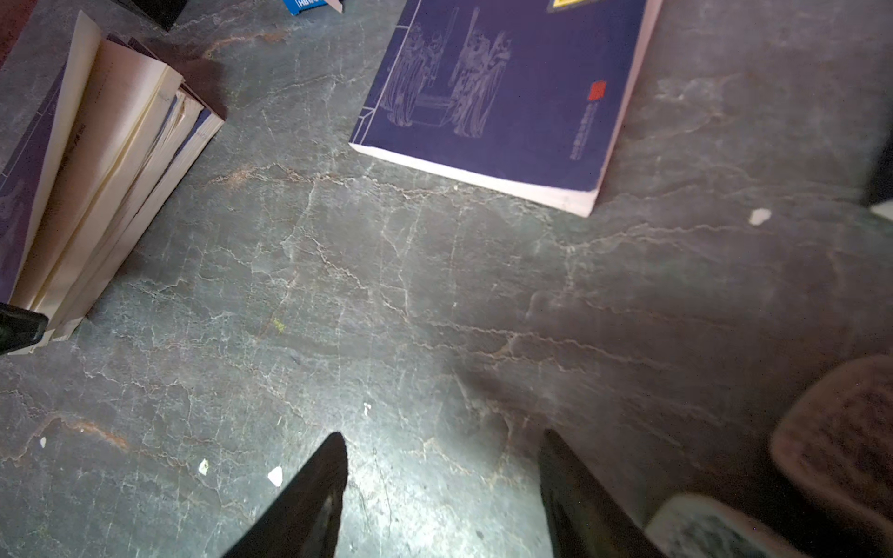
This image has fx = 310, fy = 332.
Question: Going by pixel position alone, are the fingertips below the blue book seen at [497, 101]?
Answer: yes

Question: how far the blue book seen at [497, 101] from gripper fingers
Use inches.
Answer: 5.6 inches

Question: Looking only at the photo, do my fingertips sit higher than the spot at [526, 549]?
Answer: yes

